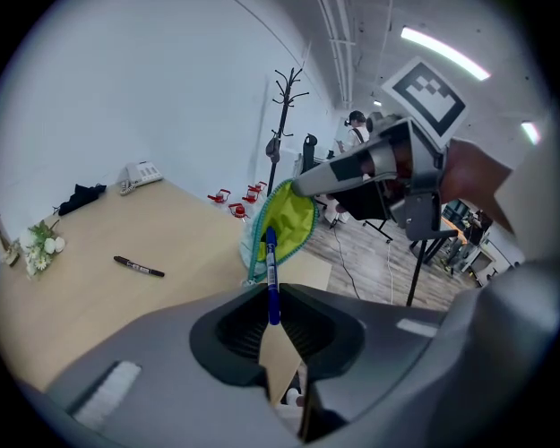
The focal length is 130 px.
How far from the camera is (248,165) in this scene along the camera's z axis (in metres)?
1.36

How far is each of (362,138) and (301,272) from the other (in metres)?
1.80

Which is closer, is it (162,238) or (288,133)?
(162,238)

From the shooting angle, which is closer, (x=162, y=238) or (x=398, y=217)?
(x=398, y=217)

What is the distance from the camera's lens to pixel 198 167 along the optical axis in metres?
0.84

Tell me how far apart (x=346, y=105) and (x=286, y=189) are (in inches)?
211.30

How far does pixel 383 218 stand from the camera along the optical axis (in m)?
0.15

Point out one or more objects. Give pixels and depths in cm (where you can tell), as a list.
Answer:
- pencil pouch (286,224): 16.4 cm
- blue pen (272,271): 11.5 cm
- black pen (137,267)

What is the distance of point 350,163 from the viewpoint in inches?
4.10

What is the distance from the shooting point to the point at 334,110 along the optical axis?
3373 millimetres

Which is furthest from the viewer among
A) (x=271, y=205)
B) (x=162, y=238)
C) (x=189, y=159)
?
(x=189, y=159)

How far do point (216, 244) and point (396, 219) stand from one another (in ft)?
1.06

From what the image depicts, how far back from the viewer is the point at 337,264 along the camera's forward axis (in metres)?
1.41

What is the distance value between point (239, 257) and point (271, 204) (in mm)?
178

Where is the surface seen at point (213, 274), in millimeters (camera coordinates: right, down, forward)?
(-124, 96, 229)

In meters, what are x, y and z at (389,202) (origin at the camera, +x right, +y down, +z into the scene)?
(0.132, -0.025, 0.137)

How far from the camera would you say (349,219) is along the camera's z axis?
2.40 metres

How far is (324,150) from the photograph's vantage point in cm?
270.9
